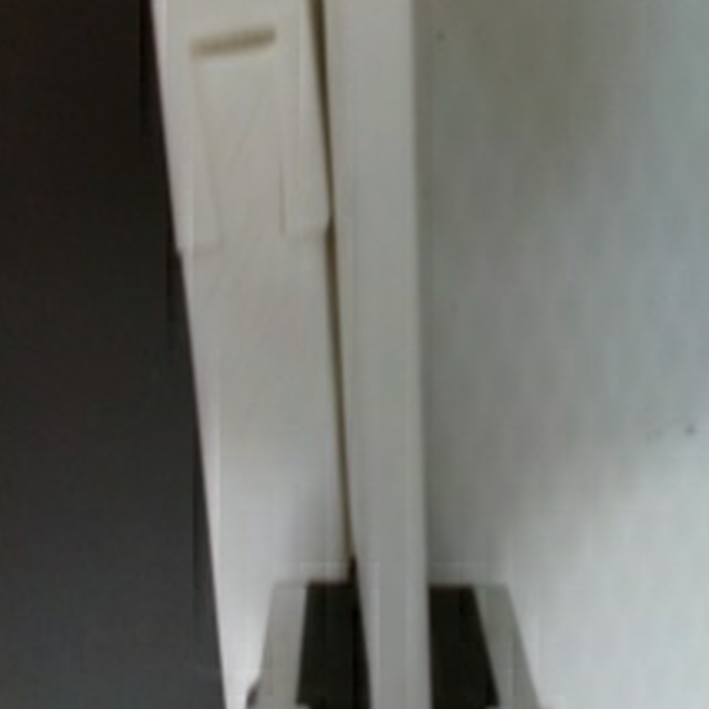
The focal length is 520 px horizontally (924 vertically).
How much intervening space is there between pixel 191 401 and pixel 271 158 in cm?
4.5

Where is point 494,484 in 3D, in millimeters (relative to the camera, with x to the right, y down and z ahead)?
(23, 12, 85)

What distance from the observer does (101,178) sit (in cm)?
10.2

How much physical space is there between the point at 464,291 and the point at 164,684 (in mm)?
85

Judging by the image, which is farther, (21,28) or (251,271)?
(21,28)

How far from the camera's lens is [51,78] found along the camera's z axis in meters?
0.100

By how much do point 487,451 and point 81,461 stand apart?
0.274 feet

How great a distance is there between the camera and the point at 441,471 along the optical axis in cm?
8.5

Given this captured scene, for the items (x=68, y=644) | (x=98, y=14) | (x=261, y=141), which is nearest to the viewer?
(x=261, y=141)

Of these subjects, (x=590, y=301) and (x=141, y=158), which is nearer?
(x=590, y=301)

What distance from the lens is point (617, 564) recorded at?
86 mm

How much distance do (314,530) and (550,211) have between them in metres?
0.044

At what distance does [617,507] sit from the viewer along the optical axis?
0.085 metres

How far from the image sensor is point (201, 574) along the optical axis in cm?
11.4

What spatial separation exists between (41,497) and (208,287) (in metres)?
0.061

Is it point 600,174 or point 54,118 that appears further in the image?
point 54,118

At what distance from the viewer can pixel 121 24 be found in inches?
3.86

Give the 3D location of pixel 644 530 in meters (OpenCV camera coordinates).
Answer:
(0.047, 0.016, 0.085)

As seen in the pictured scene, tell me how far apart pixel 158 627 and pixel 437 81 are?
0.089 m

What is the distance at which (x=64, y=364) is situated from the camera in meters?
0.109

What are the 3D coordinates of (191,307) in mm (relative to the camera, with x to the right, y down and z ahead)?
(-25, -4, 80)

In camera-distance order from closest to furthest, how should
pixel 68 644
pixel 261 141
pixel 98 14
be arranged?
pixel 261 141
pixel 98 14
pixel 68 644

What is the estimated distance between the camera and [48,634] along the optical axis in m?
0.119
